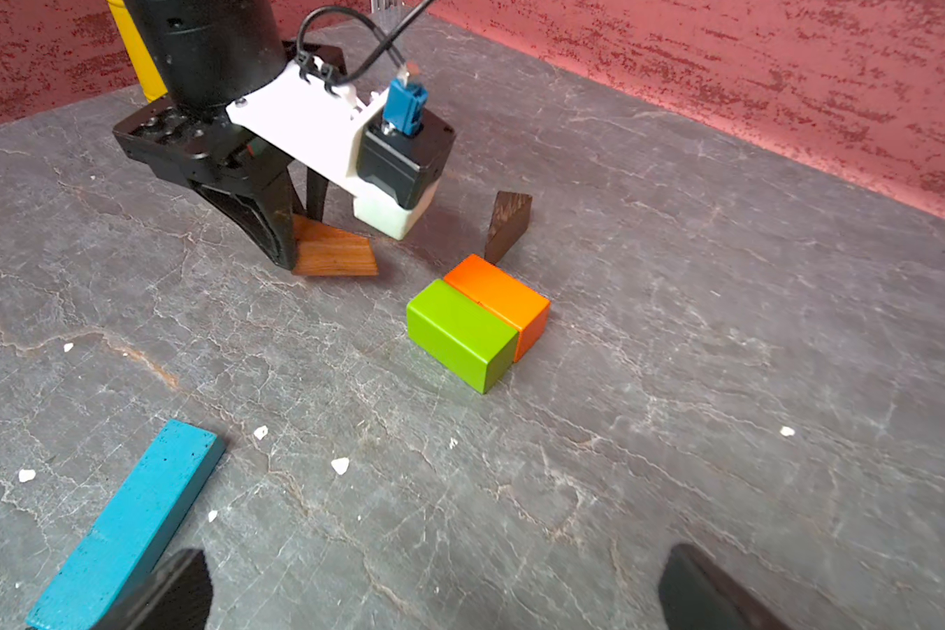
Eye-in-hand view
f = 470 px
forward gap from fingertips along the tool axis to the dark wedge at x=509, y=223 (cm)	26.0
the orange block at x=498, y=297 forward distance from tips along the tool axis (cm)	19.1
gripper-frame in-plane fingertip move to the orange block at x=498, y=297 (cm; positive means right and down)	(3.9, 2.9)
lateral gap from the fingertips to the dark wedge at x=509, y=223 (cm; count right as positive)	5.4
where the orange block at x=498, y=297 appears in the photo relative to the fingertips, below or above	above
